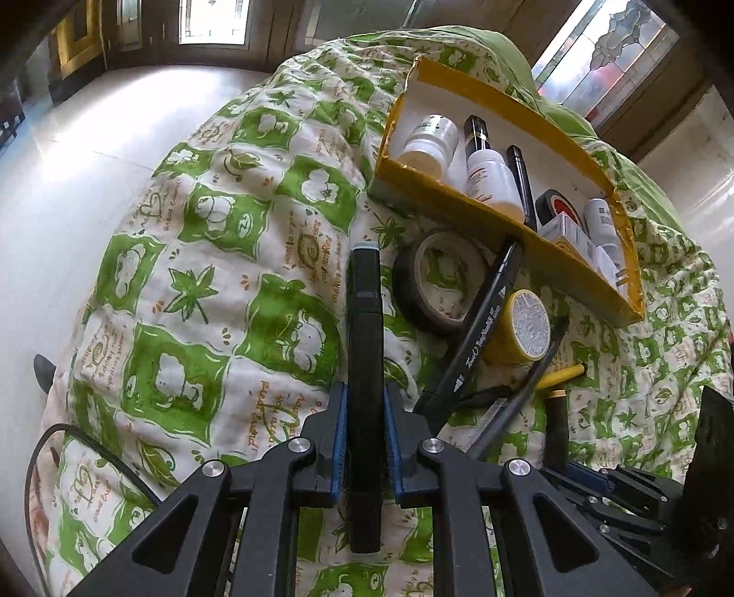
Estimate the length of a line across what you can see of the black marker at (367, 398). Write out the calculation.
Real size ≈ 1.4 cm
Endpoints: (347, 398), (383, 398)
Apparent size = 383 - 347 = 36 px
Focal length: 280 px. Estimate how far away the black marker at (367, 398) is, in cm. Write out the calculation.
Depth = focal length × real size / apparent size = 280 × 1.4 / 36 = 10.9 cm
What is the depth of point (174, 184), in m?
0.112
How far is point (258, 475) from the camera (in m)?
0.064
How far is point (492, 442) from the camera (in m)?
0.121
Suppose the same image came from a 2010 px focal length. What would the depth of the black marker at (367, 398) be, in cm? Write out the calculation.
Depth = focal length × real size / apparent size = 2010 × 1.4 / 36 = 78.2 cm
